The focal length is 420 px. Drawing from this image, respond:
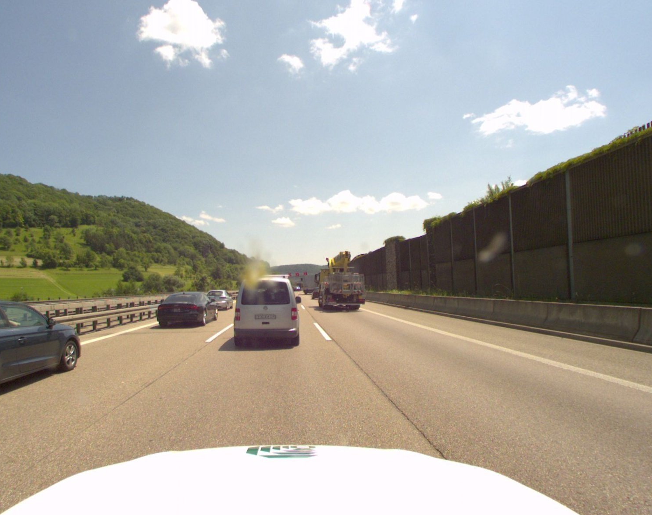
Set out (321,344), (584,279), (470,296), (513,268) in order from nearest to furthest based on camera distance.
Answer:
(321,344)
(584,279)
(513,268)
(470,296)

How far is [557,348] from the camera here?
35.0ft

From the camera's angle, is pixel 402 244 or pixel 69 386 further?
pixel 402 244

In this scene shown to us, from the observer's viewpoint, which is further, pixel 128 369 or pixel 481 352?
pixel 481 352

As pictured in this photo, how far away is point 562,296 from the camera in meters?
17.1

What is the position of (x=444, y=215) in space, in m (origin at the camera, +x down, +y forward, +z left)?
(-2.53, 28.61, -7.33)

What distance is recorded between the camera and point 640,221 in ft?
44.7

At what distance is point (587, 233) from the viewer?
15.8m

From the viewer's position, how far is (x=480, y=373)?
24.7 feet

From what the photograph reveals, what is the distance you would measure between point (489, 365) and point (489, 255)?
1558 cm

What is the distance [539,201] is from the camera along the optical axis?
18475 millimetres

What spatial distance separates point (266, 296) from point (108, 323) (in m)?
12.6

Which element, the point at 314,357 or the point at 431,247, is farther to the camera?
the point at 431,247

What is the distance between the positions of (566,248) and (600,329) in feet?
18.0

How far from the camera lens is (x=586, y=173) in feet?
51.9

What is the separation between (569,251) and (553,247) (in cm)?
90

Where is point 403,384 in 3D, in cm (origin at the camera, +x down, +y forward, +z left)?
(193, 658, -114)

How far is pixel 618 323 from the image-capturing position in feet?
38.0

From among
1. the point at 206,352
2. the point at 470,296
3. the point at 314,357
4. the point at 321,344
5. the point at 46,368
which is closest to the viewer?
the point at 46,368

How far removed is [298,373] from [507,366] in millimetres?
3893

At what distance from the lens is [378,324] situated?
56.9ft

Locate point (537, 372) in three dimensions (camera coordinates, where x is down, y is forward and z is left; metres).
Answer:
(1.96, 7.61, -3.52)

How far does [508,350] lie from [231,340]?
714 centimetres
